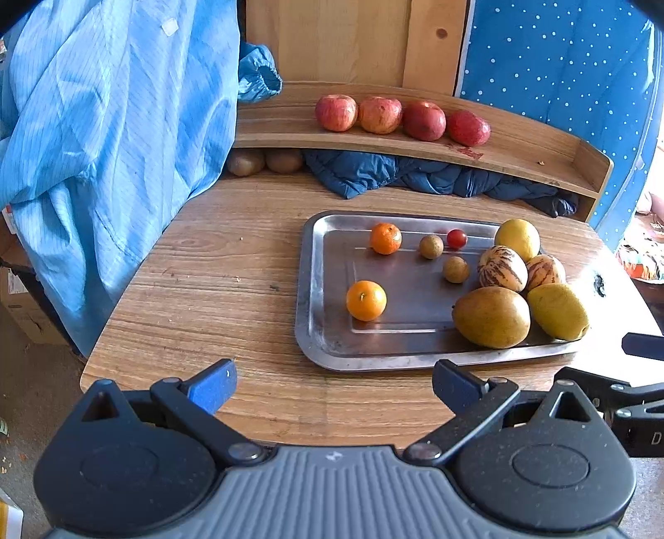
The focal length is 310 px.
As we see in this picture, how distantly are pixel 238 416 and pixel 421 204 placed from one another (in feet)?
1.17

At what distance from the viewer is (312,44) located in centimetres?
38.3

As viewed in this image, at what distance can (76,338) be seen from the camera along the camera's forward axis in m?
0.31

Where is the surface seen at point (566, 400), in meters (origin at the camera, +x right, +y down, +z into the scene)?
(0.076, 0.037, 0.074)

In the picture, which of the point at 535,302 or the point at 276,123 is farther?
the point at 276,123

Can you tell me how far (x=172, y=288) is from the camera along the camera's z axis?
0.911 ft

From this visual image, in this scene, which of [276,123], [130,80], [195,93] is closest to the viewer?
[130,80]

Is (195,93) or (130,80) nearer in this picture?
(130,80)

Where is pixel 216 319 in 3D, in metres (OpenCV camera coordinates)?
(-0.104, 0.028, 0.256)

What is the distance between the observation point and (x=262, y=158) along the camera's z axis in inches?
17.09

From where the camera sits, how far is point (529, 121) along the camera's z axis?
1.366 ft

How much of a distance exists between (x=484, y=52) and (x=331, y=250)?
16.81 inches

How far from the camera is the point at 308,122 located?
446mm

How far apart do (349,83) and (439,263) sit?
32.8 centimetres

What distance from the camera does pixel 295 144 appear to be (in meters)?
0.40

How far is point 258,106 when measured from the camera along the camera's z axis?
44.6 cm

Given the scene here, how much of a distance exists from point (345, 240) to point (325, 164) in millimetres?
153

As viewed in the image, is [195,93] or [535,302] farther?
[195,93]

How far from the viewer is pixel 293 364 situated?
0.760 feet

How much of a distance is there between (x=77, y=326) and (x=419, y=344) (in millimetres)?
415

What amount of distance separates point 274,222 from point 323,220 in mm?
62

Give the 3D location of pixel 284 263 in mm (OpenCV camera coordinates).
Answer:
(-51, -25, 311)

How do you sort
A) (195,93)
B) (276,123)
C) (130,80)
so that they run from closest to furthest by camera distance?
(130,80)
(195,93)
(276,123)
